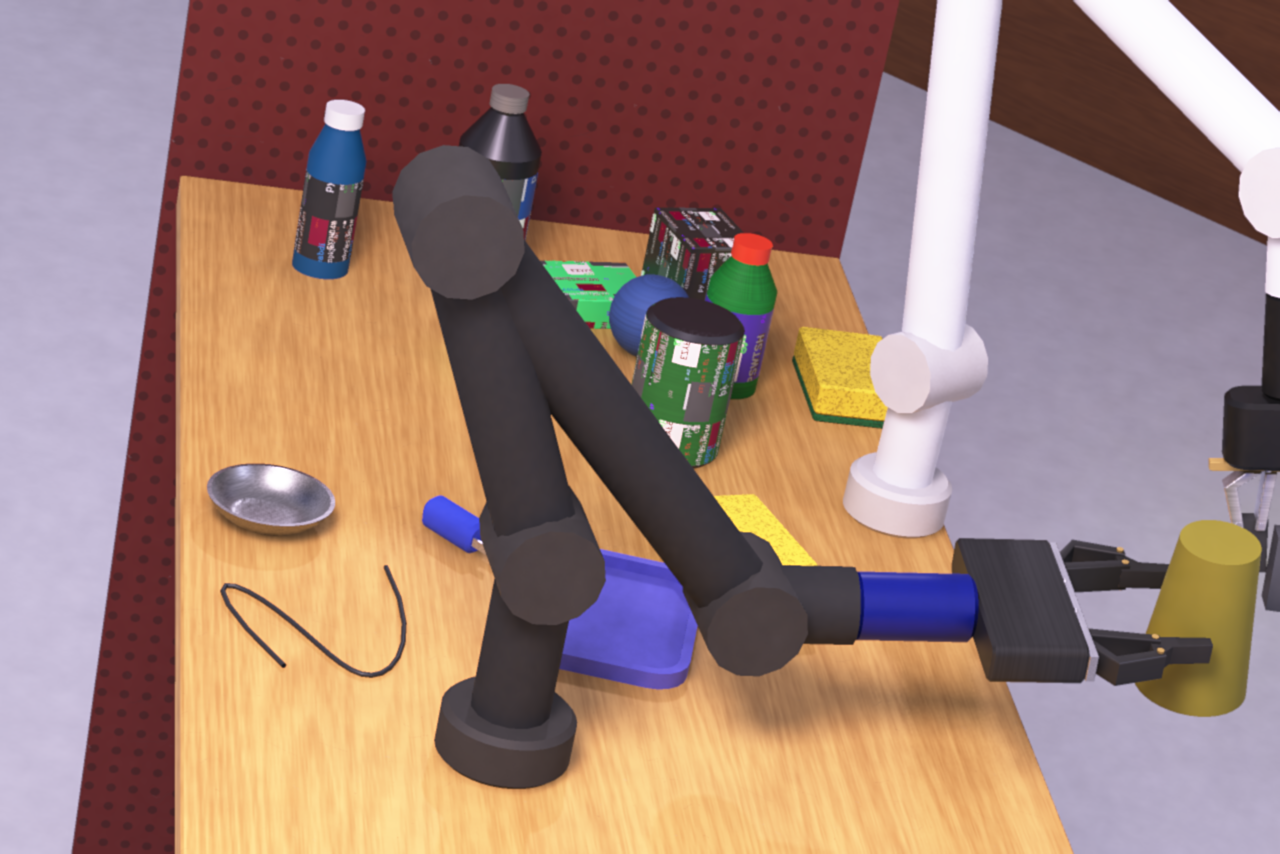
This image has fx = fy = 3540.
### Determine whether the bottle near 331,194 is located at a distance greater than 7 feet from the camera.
Yes

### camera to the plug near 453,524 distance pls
8.0 feet

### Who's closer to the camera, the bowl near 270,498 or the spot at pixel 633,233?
The bowl near 270,498

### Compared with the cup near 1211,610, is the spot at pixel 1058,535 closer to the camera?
No

